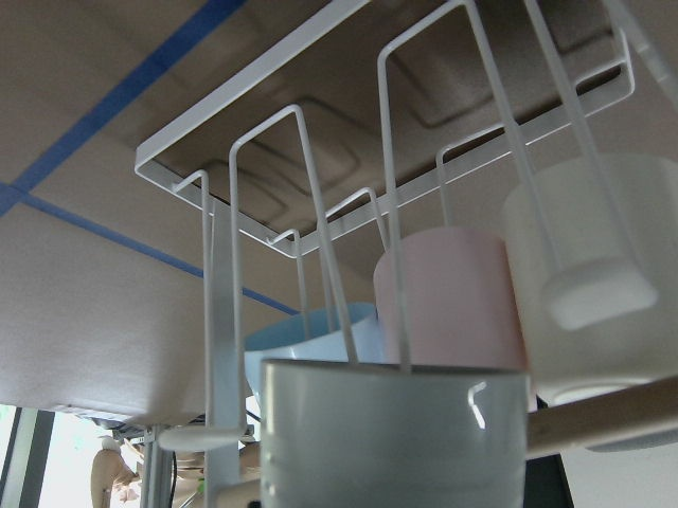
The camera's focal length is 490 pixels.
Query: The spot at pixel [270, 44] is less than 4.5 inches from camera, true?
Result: Nope.
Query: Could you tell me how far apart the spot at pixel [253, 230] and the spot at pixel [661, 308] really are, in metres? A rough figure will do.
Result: 0.23 metres.
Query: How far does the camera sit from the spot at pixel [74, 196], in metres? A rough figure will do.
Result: 0.29 metres.
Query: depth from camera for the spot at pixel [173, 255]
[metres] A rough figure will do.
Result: 0.35 metres.
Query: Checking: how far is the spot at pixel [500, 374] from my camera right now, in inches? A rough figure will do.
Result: 4 inches.
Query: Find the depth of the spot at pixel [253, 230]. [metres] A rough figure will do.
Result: 0.32 metres.
